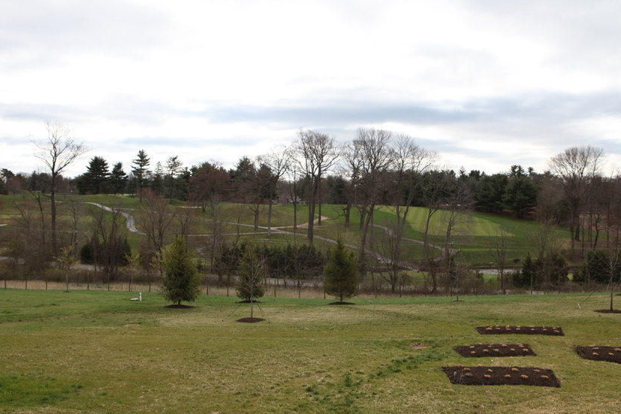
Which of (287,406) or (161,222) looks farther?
(161,222)

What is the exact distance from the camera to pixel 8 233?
191 ft

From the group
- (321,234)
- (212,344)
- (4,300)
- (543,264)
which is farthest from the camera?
(321,234)

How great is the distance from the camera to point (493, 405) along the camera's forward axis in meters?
10.7

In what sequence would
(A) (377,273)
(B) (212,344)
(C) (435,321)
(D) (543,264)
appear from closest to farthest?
(B) (212,344), (C) (435,321), (D) (543,264), (A) (377,273)

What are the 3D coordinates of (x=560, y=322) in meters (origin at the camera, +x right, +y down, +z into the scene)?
(11.91, 5.51, 21.01)

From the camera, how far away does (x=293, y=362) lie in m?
14.8

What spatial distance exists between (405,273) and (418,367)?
34.3 meters

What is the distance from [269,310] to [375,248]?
113ft

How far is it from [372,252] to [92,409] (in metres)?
46.6

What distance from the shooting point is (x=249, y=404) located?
35.9ft

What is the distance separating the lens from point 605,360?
14.5 meters

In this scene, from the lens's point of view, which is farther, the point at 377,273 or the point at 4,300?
the point at 377,273

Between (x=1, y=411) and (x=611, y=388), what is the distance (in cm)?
1502

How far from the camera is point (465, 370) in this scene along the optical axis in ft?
43.9

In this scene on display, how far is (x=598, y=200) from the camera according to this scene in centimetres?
6325

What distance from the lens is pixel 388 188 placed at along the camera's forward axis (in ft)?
192

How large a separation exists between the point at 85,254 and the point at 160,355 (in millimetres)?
46928

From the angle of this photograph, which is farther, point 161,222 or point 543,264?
point 161,222

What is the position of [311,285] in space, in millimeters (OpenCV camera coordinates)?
(79, 8197, 46087)

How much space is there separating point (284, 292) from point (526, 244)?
3879 cm

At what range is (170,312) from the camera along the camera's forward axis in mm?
27387

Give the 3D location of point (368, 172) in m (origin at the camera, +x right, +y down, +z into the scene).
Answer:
(7.73, -4.61, 58.84)
